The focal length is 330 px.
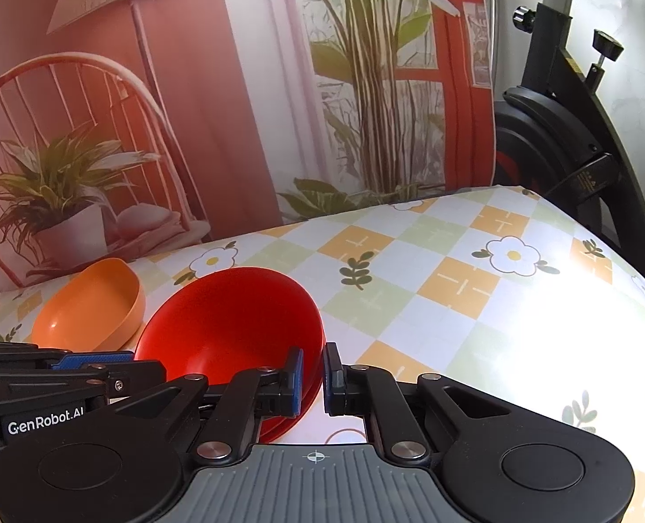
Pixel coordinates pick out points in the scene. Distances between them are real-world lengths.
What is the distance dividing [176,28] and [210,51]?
5.8cm

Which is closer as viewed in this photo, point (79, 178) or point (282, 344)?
point (282, 344)

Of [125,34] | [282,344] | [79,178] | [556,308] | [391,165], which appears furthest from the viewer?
[391,165]

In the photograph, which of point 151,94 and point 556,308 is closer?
point 556,308

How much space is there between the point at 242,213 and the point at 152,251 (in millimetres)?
159

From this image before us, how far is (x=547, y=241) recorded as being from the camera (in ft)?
0.942

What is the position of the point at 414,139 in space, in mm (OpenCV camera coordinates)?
(147, -197, 491)

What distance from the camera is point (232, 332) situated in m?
0.198

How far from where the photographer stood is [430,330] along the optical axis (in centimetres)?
23.8

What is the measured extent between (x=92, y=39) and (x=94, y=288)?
320 millimetres

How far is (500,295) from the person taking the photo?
25.0 centimetres

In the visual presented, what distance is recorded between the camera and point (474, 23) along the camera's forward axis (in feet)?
1.253

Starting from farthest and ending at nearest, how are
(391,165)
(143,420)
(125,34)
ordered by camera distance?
(391,165) > (125,34) > (143,420)

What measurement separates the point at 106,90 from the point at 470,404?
1.553ft

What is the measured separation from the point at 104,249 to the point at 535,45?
32.19 inches

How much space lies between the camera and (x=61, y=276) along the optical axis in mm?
445

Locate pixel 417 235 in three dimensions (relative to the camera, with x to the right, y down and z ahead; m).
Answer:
(0.096, -0.027, 0.327)

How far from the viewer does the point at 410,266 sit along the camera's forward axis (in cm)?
29.5

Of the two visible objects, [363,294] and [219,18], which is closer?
[363,294]

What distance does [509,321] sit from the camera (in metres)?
0.229

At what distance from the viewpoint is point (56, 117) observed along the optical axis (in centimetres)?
30.2

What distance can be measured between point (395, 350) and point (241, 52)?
1.272 ft

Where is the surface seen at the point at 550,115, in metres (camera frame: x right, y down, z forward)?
(0.405, -0.264, 0.442)
